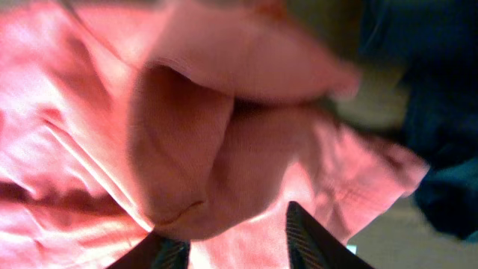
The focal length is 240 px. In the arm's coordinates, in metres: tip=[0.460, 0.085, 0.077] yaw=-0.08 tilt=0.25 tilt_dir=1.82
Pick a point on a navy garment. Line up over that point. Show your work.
Navy garment: pixel (419, 32)
Where the gripper would land: (245, 169)
Offset right in the picture ~ 0.082 m
Offset up in the picture ~ 0.078 m
Picture right, in the arm's axes = (cos(yaw), sin(yaw)) = (cos(-0.08), sin(-0.08)) = (0.997, -0.080)
Picture up, in the arm's axes = (-sin(yaw), cos(yaw)) = (0.080, 0.997)
Move = offset right * picture right + offset up * picture up = 0.082 * (0.997, -0.080) + 0.078 * (0.080, 0.997) = (0.088, 0.071) m
Target = tip + move = (0.460, 0.085) + (0.088, 0.071) = (0.548, 0.156) m
Length of the move = sqrt(0.088**2 + 0.071**2) = 0.113 m
Already lined up (within 0.02 m)? 0.113 >= 0.02, so no
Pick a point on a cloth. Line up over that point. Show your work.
Cloth: pixel (191, 55)
Where the gripper would land: (245, 169)
Offset right in the picture ~ -0.031 m
Offset up in the picture ~ 0.070 m
Picture right, in the arm's axes = (cos(yaw), sin(yaw)) = (cos(-0.08), sin(-0.08)) = (0.997, -0.080)
Picture up, in the arm's axes = (-sin(yaw), cos(yaw)) = (0.080, 0.997)
Move = offset right * picture right + offset up * picture up = -0.031 * (0.997, -0.080) + 0.070 * (0.080, 0.997) = (-0.025, 0.072) m
Target = tip + move = (0.460, 0.085) + (-0.025, 0.072) = (0.435, 0.157) m
Length of the move = sqrt((-0.025)**2 + 0.072**2) = 0.076 m
Already lined up (within 0.02 m)? 0.076 >= 0.02, so no
